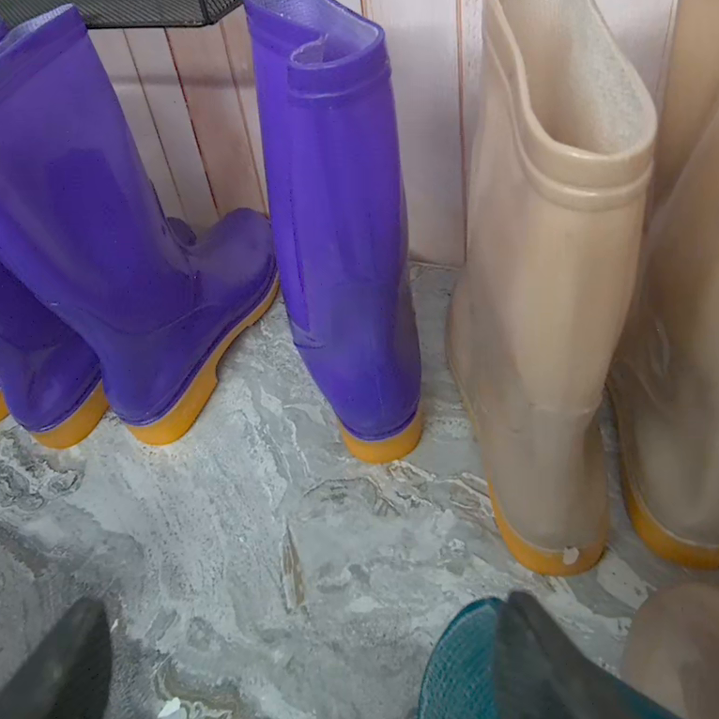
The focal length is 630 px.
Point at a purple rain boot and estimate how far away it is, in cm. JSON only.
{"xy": [320, 48], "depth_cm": 28.0}
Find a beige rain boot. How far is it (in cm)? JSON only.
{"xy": [552, 223], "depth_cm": 19.7}
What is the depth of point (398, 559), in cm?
38.3
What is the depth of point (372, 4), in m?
0.50
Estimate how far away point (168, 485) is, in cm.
46.2
